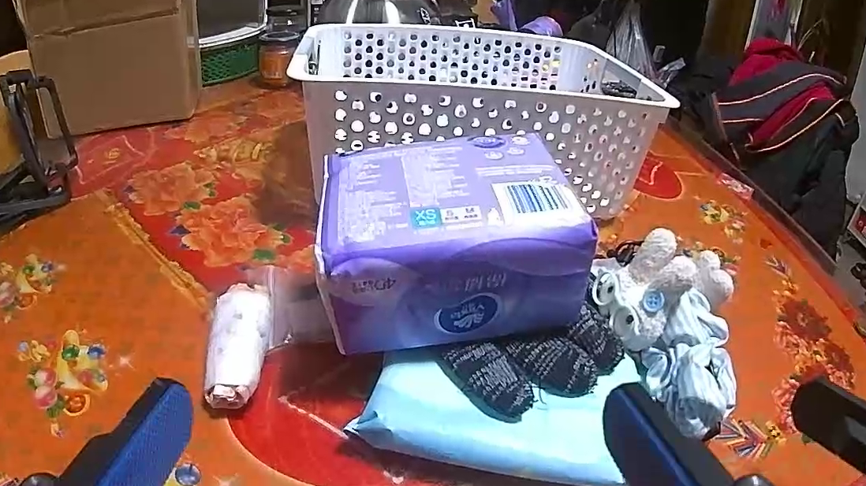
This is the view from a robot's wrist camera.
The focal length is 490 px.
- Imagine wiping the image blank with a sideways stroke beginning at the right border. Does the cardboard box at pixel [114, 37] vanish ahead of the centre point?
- No
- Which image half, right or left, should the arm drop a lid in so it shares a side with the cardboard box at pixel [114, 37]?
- Left
